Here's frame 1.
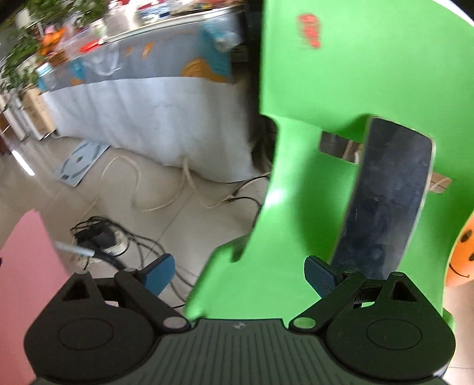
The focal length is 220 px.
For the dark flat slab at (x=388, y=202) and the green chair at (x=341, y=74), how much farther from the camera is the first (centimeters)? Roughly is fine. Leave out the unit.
2

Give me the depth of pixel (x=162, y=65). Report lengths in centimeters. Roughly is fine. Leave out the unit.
35

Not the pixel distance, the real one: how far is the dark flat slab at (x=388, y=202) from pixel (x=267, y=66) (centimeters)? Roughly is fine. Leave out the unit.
15

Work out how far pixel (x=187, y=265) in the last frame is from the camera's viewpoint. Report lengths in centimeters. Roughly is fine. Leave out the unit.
50

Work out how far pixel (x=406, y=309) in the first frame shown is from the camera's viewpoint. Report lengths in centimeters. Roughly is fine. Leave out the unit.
5

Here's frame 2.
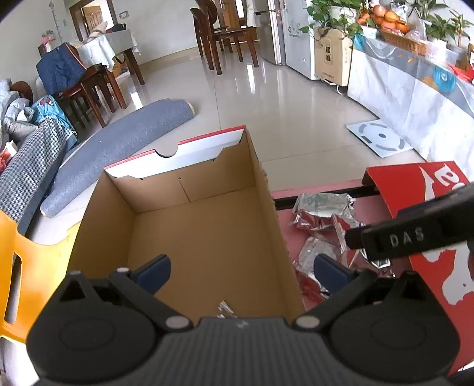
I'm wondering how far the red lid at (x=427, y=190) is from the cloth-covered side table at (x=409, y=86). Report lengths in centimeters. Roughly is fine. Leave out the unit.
74

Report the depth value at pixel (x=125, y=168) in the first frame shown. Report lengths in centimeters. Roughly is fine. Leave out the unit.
71

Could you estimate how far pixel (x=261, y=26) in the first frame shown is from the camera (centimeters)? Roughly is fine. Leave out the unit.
26

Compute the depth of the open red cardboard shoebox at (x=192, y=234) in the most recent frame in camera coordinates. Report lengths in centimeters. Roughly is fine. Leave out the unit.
32

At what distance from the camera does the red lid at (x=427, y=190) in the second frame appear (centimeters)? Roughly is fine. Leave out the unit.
25

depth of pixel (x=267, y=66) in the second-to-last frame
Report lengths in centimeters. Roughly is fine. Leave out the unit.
15

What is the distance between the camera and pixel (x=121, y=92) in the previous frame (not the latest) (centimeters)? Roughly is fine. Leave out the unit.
48

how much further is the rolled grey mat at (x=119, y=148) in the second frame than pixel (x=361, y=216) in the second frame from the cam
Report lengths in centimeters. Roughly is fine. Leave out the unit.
65

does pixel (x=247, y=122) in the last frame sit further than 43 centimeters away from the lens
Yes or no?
yes

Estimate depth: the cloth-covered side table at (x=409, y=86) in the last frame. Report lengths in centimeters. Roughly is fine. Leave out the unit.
63

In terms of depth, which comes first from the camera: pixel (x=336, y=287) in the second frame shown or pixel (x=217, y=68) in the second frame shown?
pixel (x=336, y=287) in the second frame shown

